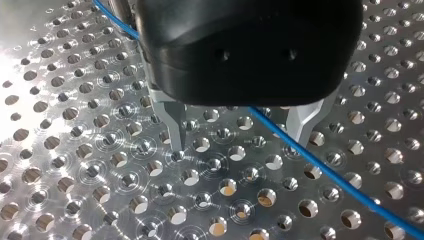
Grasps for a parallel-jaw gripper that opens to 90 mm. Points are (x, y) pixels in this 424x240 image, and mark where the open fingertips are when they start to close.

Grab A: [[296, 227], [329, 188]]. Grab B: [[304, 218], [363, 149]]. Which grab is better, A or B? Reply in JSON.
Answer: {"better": "B", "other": "misses"}

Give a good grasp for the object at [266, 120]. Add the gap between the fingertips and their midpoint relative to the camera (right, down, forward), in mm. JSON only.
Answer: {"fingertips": [[301, 187], [329, 151]], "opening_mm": 27, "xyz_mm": [52, 20, 157]}

